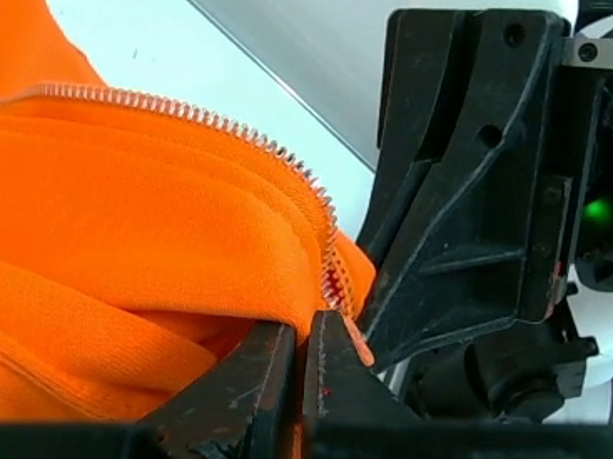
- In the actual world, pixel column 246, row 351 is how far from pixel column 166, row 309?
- 2.3 centimetres
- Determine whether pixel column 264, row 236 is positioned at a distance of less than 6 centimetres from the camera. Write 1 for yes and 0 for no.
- 0
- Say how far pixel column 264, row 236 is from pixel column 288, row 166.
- 1.8 centimetres
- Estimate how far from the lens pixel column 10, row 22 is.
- 41.1 centimetres
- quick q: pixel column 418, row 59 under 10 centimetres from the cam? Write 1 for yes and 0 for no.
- 0
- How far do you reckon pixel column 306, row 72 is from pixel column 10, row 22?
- 37.9 centimetres
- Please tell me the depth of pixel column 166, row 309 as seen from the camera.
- 12.7 centimetres
